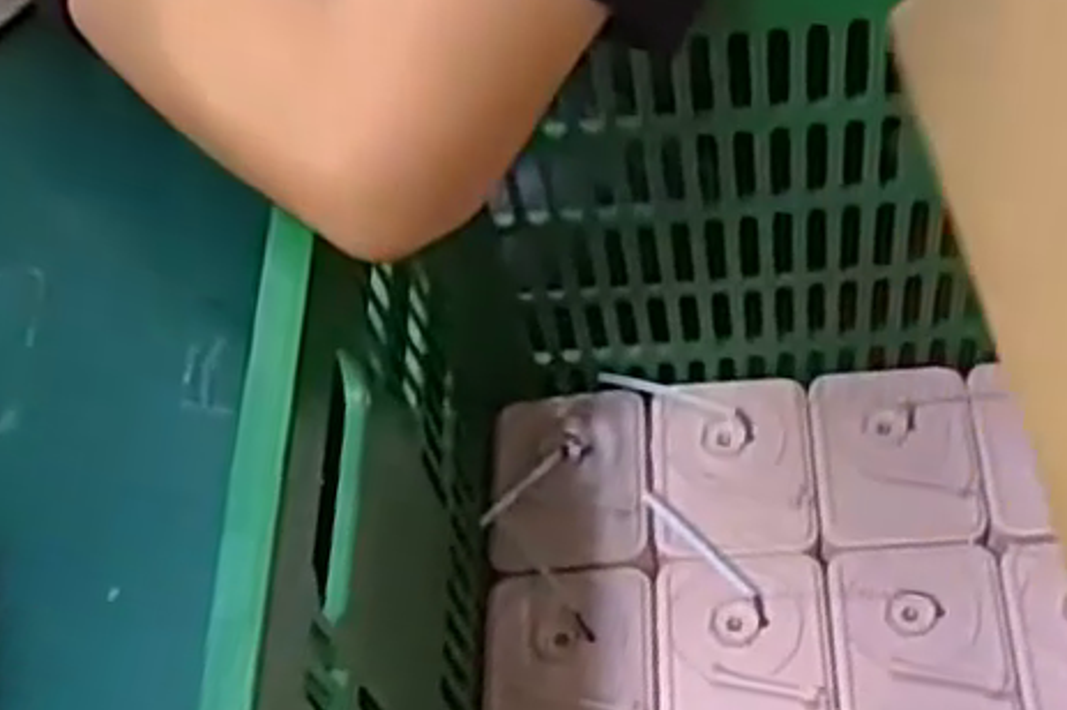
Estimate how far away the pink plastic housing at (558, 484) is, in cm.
83.6
